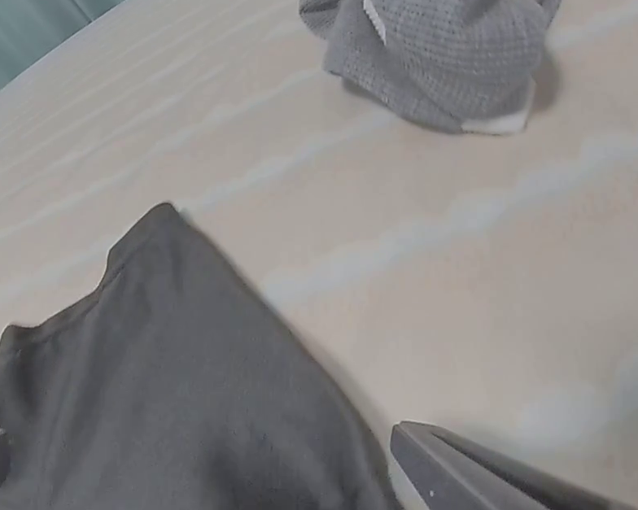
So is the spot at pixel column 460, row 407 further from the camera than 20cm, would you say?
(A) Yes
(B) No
(B)
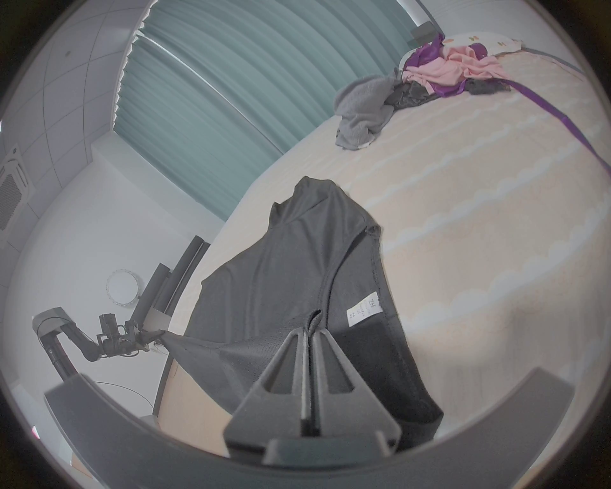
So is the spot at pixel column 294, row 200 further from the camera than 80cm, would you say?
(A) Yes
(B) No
(B)
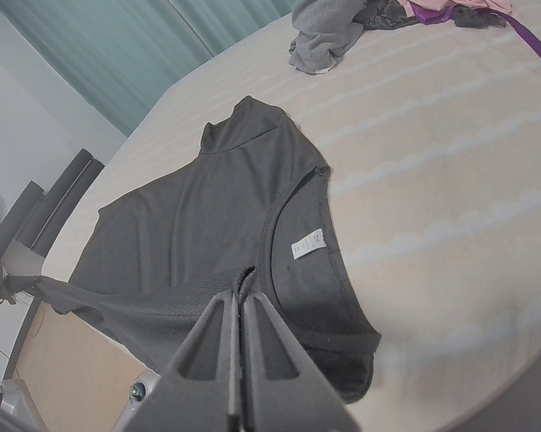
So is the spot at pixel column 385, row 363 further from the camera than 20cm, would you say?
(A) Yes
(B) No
(B)
